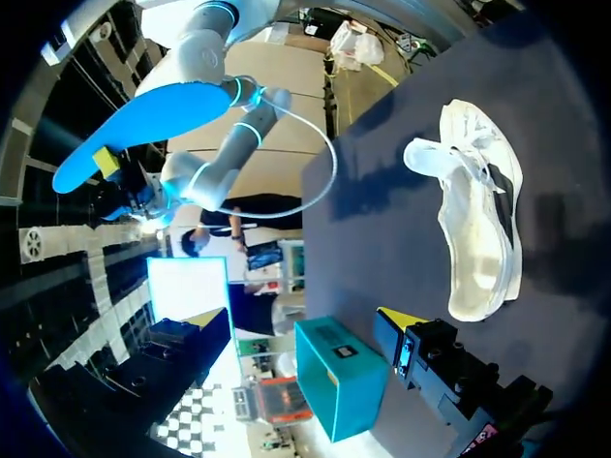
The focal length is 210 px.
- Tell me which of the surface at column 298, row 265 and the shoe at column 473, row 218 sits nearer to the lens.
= shoe at column 473, row 218
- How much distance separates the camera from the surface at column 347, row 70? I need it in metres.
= 1.82
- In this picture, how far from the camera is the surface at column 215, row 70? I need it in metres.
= 0.25
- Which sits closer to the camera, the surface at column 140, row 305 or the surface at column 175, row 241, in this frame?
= surface at column 175, row 241
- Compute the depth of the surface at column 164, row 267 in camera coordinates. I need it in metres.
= 1.23
